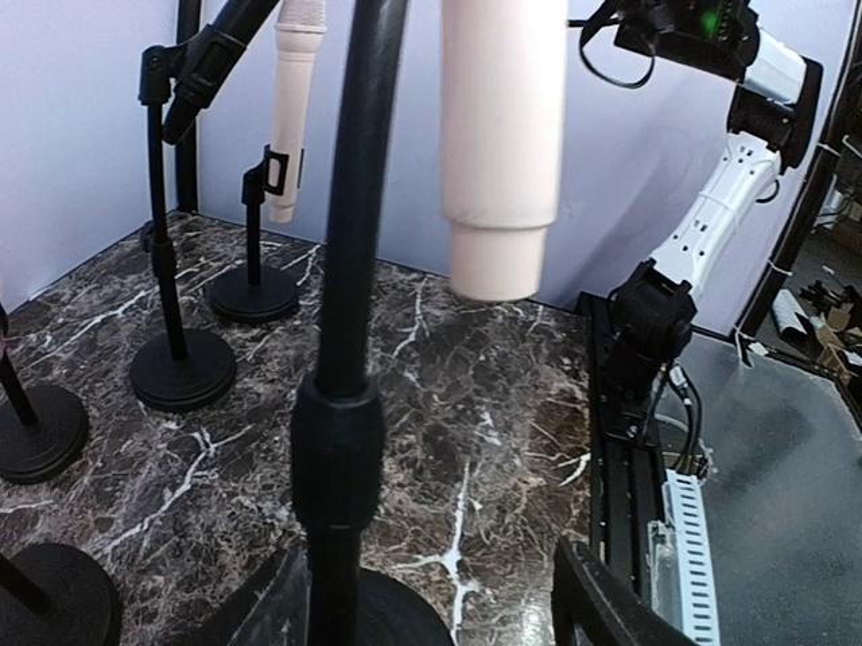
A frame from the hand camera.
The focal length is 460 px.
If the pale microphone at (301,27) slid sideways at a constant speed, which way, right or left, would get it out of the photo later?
right

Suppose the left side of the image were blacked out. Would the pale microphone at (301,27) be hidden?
yes

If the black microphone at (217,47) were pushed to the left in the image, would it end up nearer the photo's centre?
no

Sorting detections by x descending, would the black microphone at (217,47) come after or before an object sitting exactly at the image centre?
after

